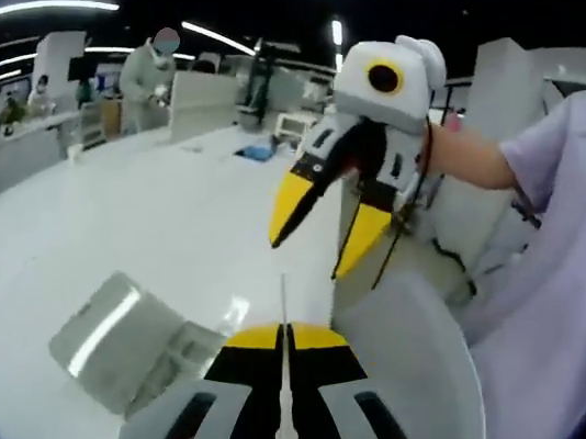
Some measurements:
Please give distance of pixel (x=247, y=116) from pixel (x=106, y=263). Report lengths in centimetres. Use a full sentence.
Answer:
A string stretched from pixel (x=247, y=116) to pixel (x=106, y=263) would measure 173.5 centimetres.
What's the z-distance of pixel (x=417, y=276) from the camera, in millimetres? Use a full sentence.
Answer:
The depth of pixel (x=417, y=276) is 274 millimetres.
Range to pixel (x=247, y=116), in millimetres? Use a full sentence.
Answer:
From where the picture was taken, pixel (x=247, y=116) is about 1791 millimetres away.
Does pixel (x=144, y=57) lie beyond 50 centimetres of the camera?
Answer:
Yes
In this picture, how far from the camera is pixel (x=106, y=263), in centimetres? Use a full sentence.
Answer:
From the lens, pixel (x=106, y=263) is about 33.3 centimetres away.
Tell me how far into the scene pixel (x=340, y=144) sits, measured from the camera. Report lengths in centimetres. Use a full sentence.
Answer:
Along the camera's viewing axis, pixel (x=340, y=144) is 16.9 centimetres out.
